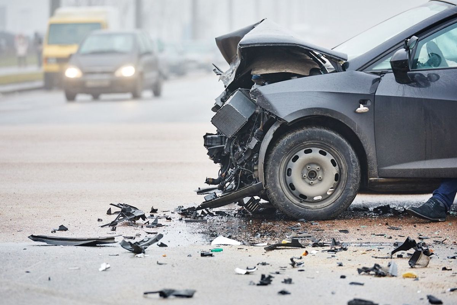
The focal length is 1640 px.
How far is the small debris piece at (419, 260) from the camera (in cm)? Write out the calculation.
Edges: (409, 259), (430, 259)
Physical size ~ 14.1 cm
Size in pixels = 430 - 409 = 21 px
Depth = focal length * physical size / size in pixels = 1640 * 14.1 / 21 = 1101.1 cm
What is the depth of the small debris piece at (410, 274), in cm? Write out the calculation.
Edges: (402, 275), (417, 276)
Physical size ~ 9.8 cm
Size in pixels = sqrt((417 - 402)**2 + (276 - 275)**2) = 15 px
Depth = focal length * physical size / size in pixels = 1640 * 9.8 / 15 = 1071.5 cm
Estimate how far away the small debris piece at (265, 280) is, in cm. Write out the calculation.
Edges: (256, 284), (273, 277)
Physical size ~ 11.2 cm
Size in pixels = sqrt((273 - 256)**2 + (284 - 277)**2) = 18 px
Depth = focal length * physical size / size in pixels = 1640 * 11.2 / 18 = 1020.4 cm
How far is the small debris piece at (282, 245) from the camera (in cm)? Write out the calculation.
Edges: (264, 249), (304, 246)
Physical size ~ 29.2 cm
Size in pixels = sqrt((304 - 264)**2 + (249 - 246)**2) = 40 px
Depth = focal length * physical size / size in pixels = 1640 * 29.2 / 40 = 1197.2 cm
